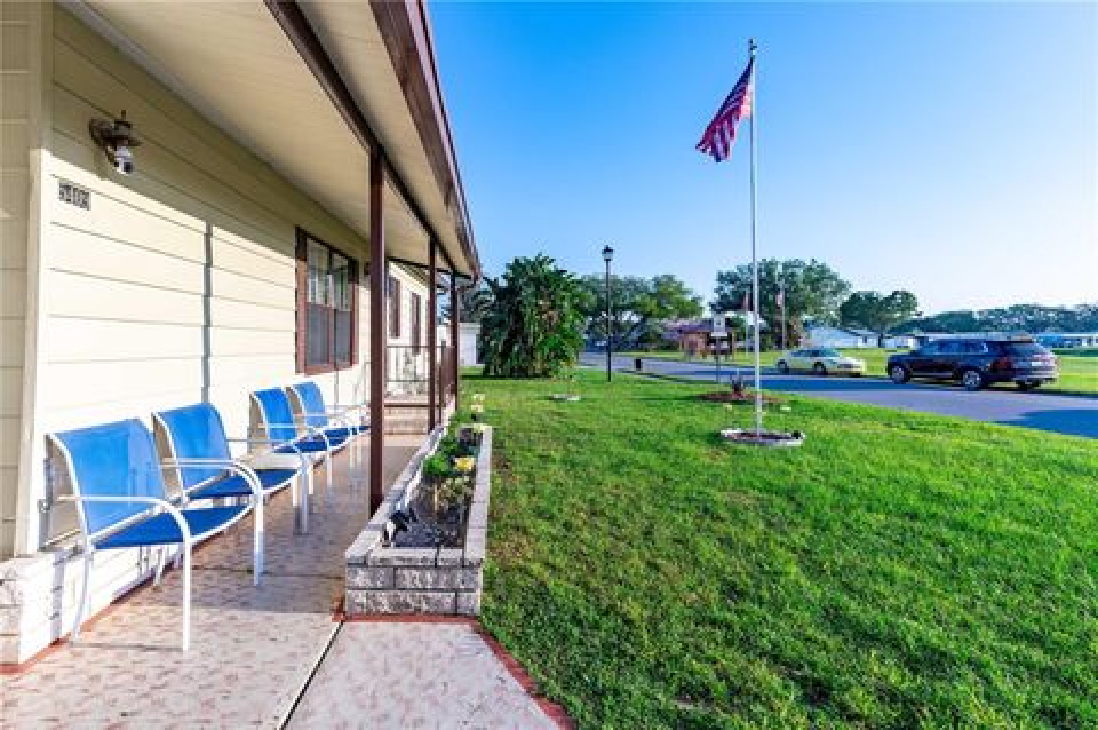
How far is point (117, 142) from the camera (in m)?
2.703
